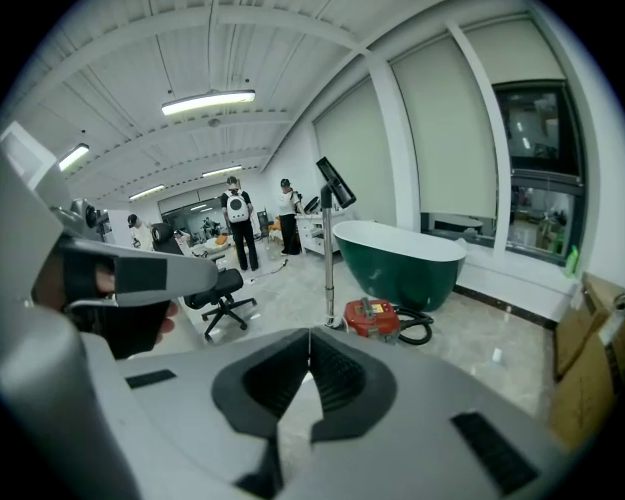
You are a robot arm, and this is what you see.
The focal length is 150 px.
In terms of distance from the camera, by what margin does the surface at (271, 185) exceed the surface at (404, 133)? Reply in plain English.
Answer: 12.9 feet, approximately.
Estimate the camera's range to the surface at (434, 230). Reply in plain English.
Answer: 5.3 feet, roughly.
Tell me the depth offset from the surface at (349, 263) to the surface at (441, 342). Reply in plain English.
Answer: -2.4 feet.
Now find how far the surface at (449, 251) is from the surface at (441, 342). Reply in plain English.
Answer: Roughly 2.3 feet in a straight line.
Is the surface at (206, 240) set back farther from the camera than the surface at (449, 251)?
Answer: yes
